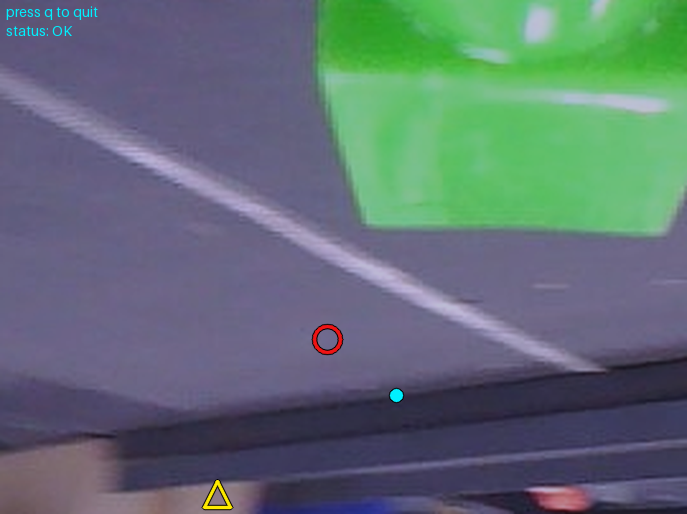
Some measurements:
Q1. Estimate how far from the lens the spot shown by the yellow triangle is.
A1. Around 182.8 cm

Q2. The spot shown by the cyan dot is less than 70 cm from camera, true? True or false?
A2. False

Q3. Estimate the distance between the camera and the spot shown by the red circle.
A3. Around 119.1 cm

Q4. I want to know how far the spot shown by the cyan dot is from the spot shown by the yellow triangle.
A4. Around 56.8 cm

